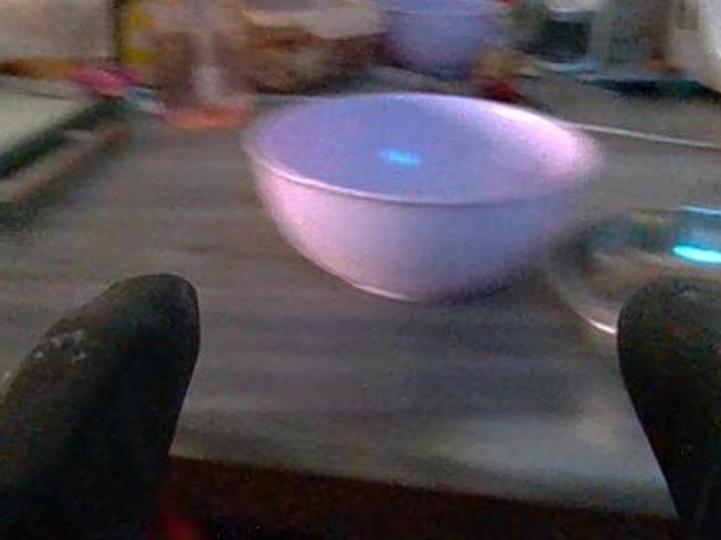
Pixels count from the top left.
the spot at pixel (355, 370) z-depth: 24.9 cm
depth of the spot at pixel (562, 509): 20.9 cm
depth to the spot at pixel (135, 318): 8.1 cm
